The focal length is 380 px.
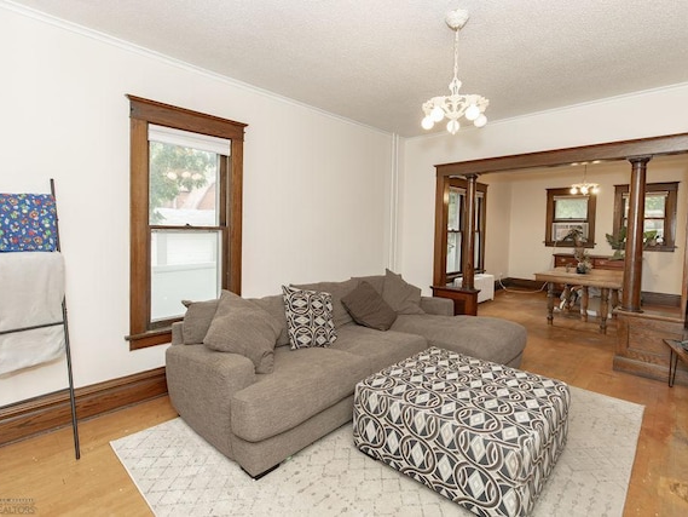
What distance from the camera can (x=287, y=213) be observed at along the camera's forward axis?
4.16 metres

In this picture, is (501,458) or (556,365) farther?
(556,365)

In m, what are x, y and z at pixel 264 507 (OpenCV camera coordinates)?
(-0.40, 1.25, 1.91)

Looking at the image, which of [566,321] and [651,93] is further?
[566,321]

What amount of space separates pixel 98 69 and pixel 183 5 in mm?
919

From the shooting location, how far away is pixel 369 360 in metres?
2.78

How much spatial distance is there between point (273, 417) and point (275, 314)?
113 centimetres

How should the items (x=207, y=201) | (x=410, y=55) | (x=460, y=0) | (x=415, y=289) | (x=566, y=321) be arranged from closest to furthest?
(x=460, y=0)
(x=410, y=55)
(x=207, y=201)
(x=415, y=289)
(x=566, y=321)

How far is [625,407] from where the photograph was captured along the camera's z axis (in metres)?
3.03

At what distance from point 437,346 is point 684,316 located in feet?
7.64

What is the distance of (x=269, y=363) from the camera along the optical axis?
2490 mm

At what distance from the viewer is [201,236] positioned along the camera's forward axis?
3527mm

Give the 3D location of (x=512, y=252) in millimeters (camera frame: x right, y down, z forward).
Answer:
(4146, -146, 9268)

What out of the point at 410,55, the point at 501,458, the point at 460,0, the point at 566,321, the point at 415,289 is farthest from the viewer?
the point at 566,321

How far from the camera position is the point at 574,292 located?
21.5ft

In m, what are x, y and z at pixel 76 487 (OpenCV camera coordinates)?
(-1.44, 1.24, 2.08)

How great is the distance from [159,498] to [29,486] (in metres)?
0.75

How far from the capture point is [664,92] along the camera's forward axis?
3523 millimetres

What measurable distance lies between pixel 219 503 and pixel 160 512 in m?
0.28

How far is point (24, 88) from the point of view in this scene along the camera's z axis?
251 cm

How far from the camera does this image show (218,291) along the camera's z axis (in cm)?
368

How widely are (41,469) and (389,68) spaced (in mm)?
3657

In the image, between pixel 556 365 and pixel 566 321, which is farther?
pixel 566 321
